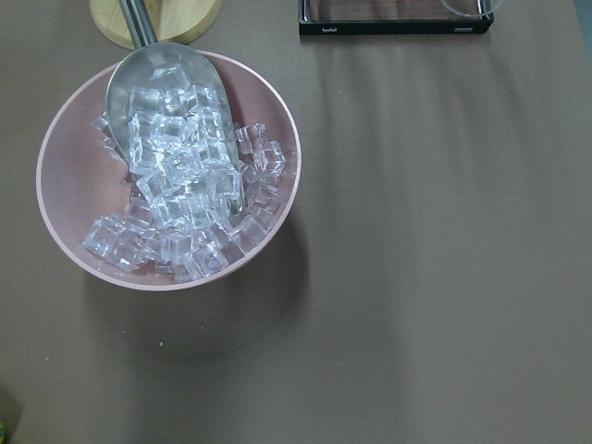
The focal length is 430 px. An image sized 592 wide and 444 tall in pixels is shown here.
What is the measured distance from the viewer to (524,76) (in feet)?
1.493

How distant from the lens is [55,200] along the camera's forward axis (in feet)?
1.061

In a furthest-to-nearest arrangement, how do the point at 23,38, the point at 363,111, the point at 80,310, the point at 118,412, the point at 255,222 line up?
the point at 23,38, the point at 363,111, the point at 80,310, the point at 118,412, the point at 255,222

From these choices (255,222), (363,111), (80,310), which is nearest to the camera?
(255,222)

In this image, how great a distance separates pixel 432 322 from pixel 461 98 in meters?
0.234

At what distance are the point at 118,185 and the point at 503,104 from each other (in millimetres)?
392

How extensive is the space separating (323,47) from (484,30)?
0.582 ft

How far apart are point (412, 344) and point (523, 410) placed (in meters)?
0.102

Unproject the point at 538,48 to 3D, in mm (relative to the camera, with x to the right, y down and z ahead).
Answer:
(264, -188, 466)

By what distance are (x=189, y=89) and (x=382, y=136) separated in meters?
0.196

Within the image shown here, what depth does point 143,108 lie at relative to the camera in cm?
34.0

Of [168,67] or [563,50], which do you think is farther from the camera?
[563,50]

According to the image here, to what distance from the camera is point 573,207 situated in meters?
0.409

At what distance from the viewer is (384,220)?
1.328 feet

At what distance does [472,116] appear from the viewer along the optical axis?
17.32 inches

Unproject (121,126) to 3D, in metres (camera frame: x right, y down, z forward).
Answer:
(-0.138, -0.074, 0.337)

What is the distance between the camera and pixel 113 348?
36.9 centimetres

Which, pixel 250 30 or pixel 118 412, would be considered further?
pixel 250 30

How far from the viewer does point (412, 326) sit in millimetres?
374

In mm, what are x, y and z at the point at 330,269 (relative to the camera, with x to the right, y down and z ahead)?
(31, 45, 390)

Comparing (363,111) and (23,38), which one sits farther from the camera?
(23,38)

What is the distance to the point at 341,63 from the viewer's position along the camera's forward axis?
46.0 centimetres

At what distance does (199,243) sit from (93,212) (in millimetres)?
109
